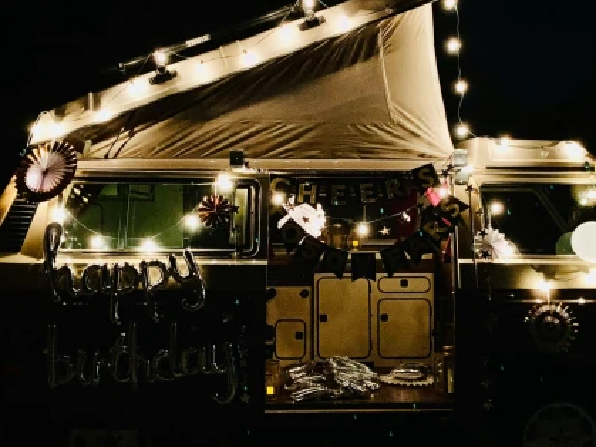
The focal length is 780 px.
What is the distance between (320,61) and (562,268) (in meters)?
2.50

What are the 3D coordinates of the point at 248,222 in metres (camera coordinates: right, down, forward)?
(-0.37, -0.01, 5.93)

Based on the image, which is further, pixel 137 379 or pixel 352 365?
pixel 352 365

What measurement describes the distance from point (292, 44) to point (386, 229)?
2213mm

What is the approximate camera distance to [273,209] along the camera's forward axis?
6.94 meters

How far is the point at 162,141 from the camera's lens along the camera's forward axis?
6077 mm

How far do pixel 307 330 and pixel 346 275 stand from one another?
2.14ft

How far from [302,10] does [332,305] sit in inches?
112

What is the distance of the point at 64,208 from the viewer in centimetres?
586

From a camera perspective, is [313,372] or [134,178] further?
[313,372]

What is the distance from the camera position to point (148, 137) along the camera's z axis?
606cm

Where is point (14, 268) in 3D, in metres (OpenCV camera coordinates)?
(-1.99, 0.31, 5.64)

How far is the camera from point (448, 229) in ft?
18.9

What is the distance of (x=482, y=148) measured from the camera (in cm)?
604

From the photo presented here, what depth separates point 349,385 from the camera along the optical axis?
20.8 ft

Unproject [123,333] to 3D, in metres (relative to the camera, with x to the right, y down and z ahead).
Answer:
(-1.24, 0.78, 5.67)

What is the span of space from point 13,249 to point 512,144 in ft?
12.6

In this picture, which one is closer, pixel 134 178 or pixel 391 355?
pixel 134 178

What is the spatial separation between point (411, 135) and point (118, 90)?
232 centimetres

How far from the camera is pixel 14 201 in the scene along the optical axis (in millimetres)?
5777

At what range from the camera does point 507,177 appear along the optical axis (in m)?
6.01
